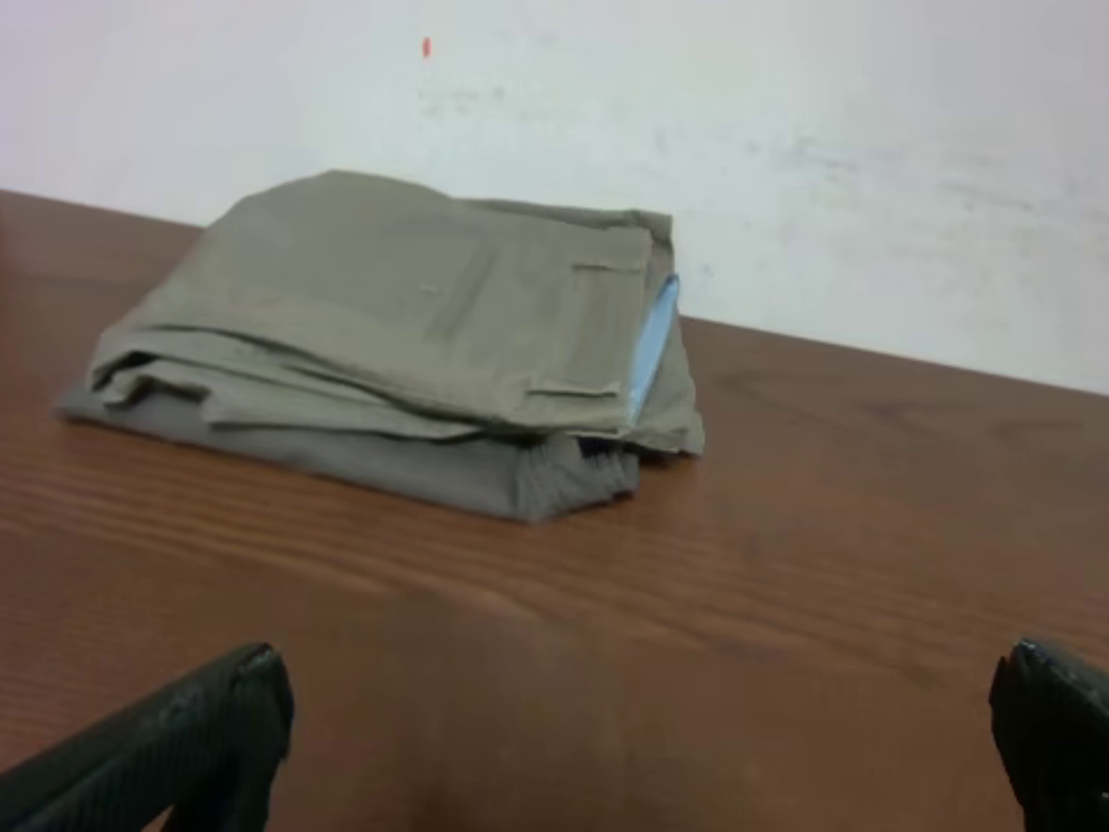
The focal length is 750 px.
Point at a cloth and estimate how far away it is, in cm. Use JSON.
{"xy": [530, 481], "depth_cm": 37.1}
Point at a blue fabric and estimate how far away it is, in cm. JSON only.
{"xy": [664, 313], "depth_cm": 49.3}
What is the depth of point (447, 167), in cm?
57.1
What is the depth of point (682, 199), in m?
0.572
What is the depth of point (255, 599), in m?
0.303
